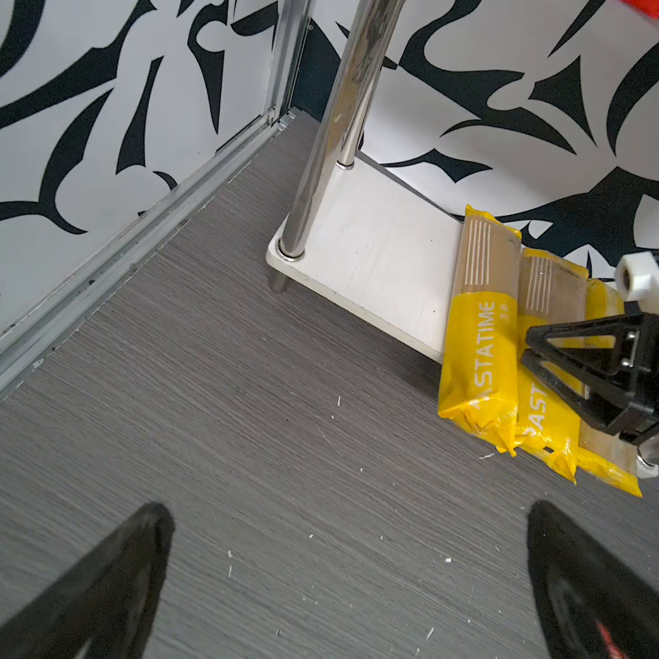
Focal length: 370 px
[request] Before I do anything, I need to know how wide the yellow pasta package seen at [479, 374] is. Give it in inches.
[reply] To fit around the yellow pasta package seen at [479, 374], the fingers should spread 2.6 in.
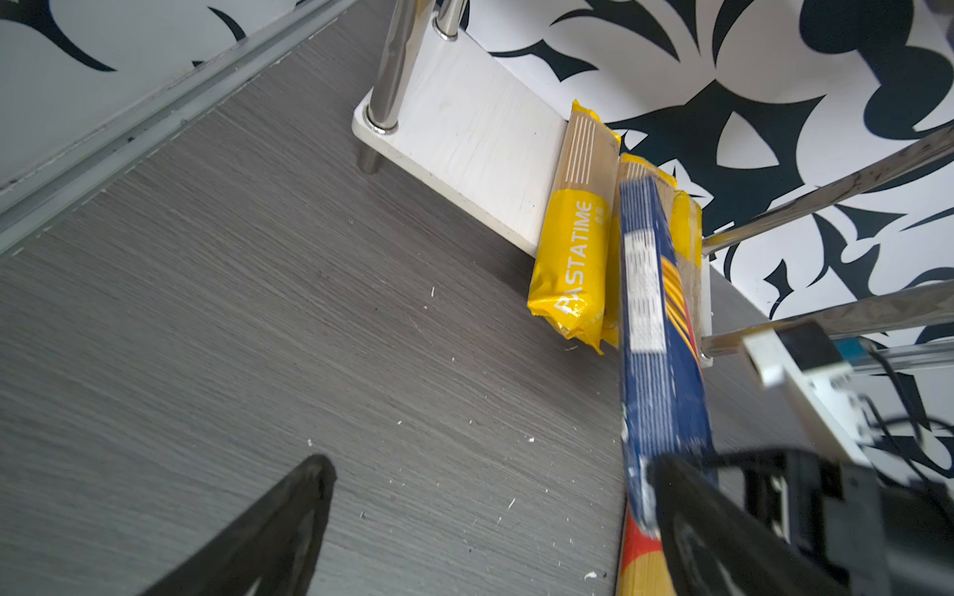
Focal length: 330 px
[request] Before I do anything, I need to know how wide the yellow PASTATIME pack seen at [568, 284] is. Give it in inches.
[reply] To fit around the yellow PASTATIME pack seen at [568, 284], the fingers should spread 2.5 in.
